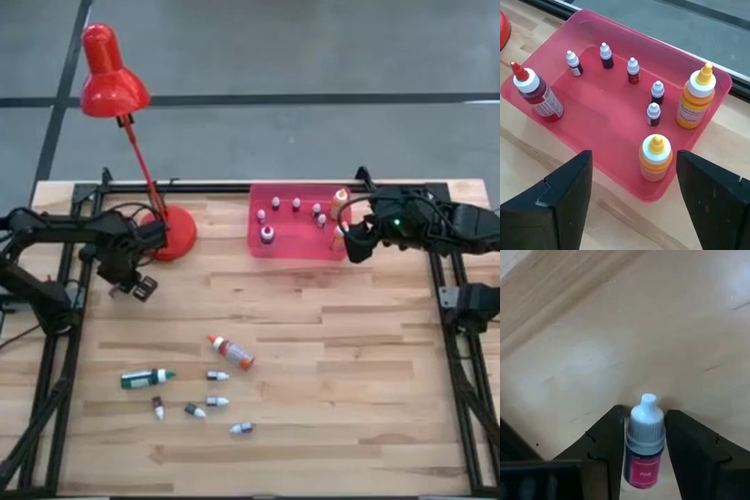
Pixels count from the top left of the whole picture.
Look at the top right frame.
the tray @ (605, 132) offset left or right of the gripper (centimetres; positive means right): -2.8
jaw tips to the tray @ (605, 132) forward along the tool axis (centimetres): 21.3
